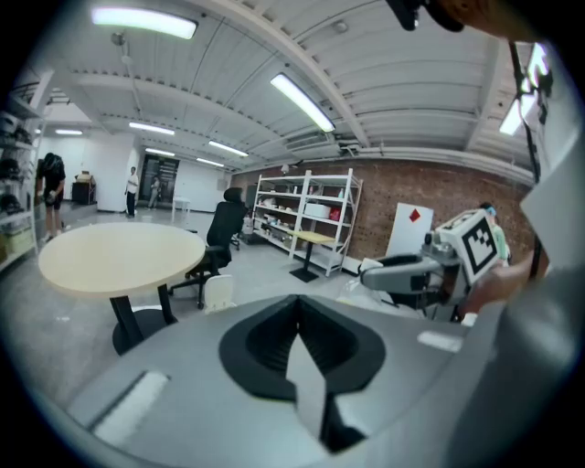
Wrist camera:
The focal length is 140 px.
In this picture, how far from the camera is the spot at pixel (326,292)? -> That's 1.818 meters.
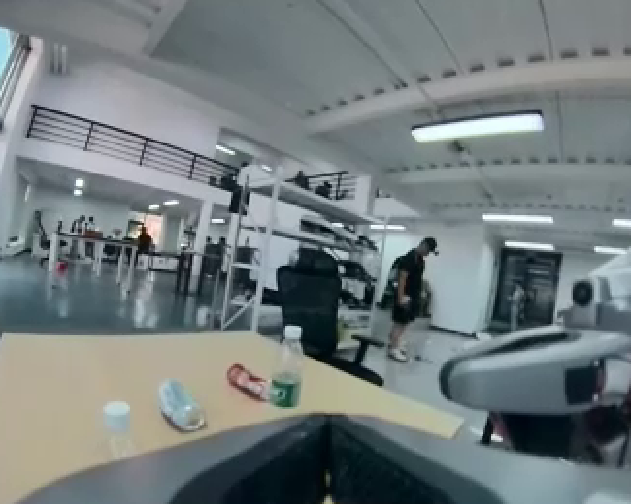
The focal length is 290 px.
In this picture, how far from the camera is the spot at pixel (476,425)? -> That's 1.994 meters.
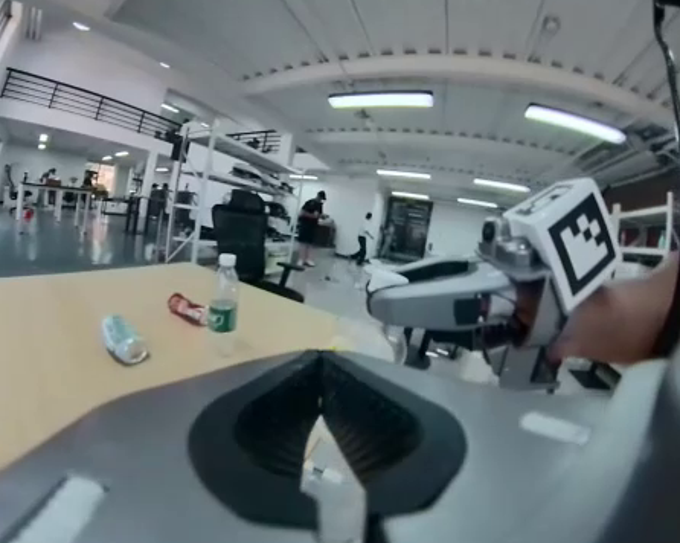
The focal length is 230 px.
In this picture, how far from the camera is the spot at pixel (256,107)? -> That's 2.691 meters.
